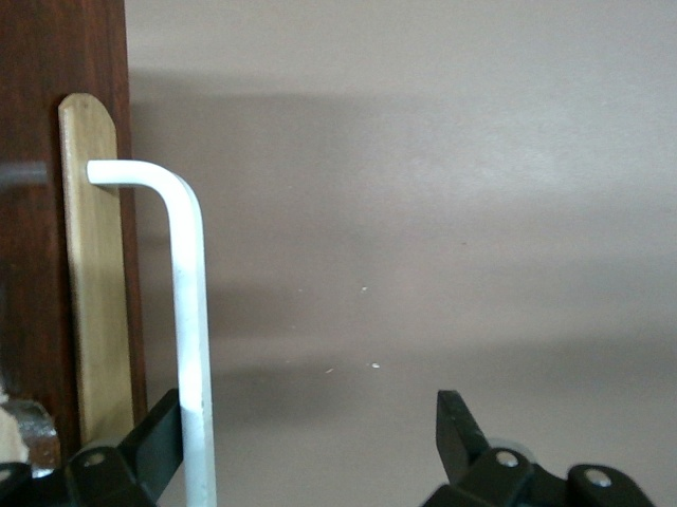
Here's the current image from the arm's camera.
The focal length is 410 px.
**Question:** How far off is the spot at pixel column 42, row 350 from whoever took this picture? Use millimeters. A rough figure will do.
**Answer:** 120

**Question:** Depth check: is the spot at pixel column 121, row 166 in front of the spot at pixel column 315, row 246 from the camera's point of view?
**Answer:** yes

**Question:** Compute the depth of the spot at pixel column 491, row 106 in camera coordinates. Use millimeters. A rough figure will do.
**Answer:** 279

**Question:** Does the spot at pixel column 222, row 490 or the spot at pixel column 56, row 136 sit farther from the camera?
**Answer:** spot at pixel column 222, row 490

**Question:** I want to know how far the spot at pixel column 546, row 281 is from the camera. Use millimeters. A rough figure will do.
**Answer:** 289

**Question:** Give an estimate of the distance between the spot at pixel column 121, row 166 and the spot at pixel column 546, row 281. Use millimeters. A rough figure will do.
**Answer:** 271

